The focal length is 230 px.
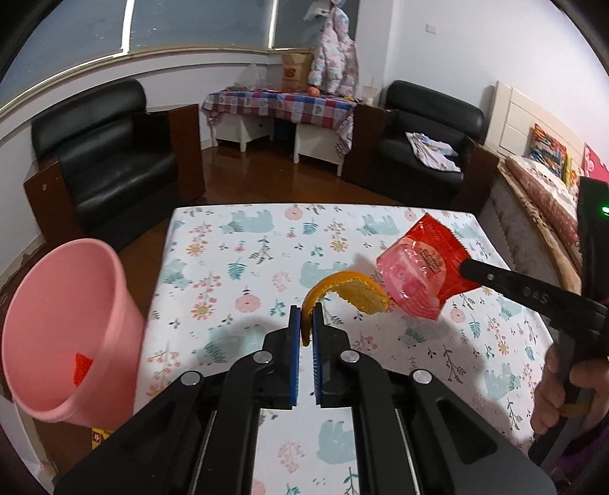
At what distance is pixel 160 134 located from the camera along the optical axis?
0.875 metres

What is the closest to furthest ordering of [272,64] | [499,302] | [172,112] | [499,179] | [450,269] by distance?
[450,269], [499,302], [172,112], [499,179], [272,64]

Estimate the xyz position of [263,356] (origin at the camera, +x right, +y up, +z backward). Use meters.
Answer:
(-0.015, -0.038, -0.077)

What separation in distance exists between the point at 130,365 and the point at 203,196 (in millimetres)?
1252

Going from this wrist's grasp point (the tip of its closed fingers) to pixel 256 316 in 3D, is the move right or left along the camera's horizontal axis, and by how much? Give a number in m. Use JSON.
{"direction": "left", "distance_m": 0.044}

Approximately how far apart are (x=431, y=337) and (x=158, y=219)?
1.198m

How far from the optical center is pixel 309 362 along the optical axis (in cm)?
18.0

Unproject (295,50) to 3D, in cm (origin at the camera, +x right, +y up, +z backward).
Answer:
(-9.9, 197.3, -167.2)

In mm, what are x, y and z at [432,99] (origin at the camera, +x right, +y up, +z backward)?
(951, 1131, -1288)

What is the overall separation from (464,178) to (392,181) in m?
0.445

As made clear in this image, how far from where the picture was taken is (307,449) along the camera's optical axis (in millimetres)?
123

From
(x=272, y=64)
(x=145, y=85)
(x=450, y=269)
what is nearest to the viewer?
(x=450, y=269)

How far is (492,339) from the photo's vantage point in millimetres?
194

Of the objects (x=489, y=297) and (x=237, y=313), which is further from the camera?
(x=489, y=297)

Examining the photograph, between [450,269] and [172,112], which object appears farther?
[172,112]

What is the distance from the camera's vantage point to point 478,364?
173 millimetres

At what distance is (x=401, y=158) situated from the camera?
3.877ft

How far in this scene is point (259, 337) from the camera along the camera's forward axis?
0.192 meters

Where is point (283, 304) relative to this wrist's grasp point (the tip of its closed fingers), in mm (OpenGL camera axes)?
(-20, -16, -89)

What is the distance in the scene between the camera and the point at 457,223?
356mm

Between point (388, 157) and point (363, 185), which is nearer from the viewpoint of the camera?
point (388, 157)

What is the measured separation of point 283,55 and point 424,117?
1.196 metres

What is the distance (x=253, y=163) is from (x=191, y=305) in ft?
5.417

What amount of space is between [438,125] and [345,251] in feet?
5.459

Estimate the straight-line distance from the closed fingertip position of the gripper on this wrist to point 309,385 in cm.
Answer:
7.9

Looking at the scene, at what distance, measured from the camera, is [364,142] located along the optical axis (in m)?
1.266

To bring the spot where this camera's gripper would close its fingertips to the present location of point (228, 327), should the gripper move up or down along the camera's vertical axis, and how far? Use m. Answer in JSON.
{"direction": "down", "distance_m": 0.033}
